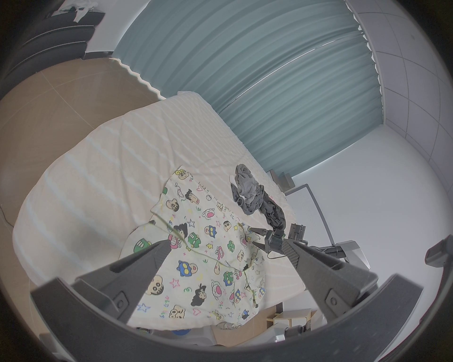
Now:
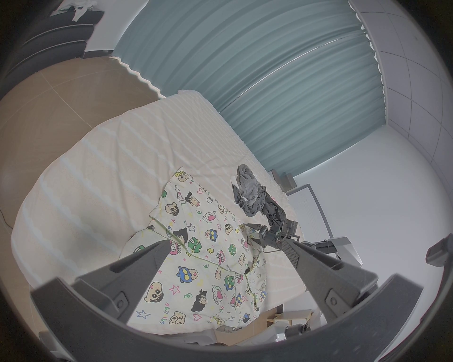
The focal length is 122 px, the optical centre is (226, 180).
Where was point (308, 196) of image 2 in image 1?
[306, 196]
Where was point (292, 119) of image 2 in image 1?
[290, 120]
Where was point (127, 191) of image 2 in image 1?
[130, 187]
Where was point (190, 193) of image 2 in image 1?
[189, 190]
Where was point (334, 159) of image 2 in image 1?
[332, 159]
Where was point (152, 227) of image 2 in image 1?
[153, 221]
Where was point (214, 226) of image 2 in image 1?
[213, 223]
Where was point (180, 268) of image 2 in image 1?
[180, 262]
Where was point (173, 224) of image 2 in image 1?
[174, 219]
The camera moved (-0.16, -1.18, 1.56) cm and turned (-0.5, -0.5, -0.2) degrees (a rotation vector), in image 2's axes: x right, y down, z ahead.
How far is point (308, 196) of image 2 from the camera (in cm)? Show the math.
Match in image 1: (306, 196)
Lens distortion: too large to triangulate
Estimated depth ~ 167.1 cm
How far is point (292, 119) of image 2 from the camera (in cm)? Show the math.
Match in image 1: (290, 120)
Lens distortion: too large to triangulate
Estimated depth ~ 137.0 cm
